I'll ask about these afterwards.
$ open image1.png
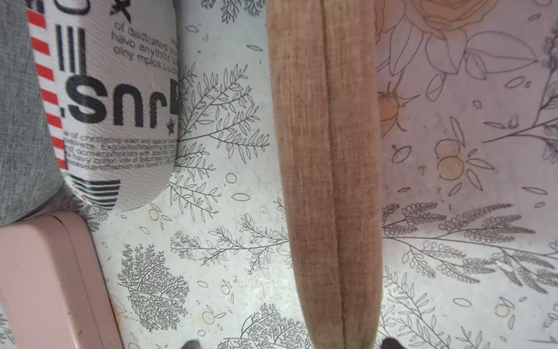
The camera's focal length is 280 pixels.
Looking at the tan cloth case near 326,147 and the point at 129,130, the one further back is the point at 129,130.
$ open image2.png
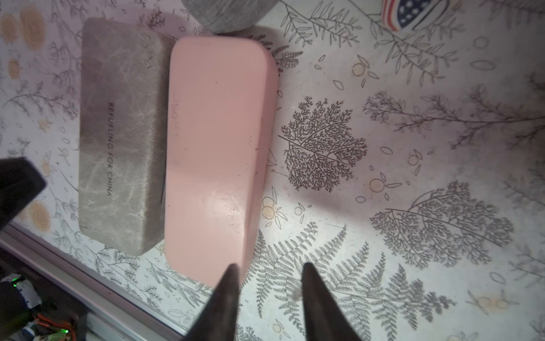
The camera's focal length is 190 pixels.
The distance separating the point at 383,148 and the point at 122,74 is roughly eight inches.
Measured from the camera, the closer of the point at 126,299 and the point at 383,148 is the point at 383,148.
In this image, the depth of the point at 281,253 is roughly six inches.
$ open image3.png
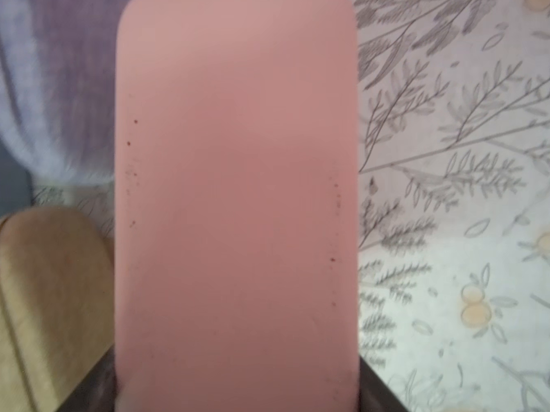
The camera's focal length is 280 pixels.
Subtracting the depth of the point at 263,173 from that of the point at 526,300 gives four inches.
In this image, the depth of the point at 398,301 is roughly six inches.
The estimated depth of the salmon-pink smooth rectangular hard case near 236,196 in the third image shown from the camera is three inches.
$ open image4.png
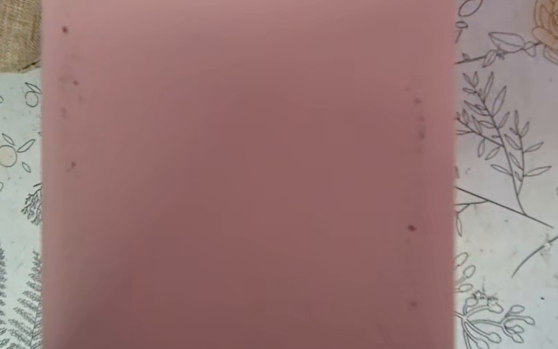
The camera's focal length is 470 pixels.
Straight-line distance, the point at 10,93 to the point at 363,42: six inches.
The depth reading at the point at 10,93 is seven inches.
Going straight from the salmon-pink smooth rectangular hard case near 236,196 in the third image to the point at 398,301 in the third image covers five inches.
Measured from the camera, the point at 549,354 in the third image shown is seven inches away.
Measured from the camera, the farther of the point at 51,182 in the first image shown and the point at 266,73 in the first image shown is the point at 51,182 in the first image shown.
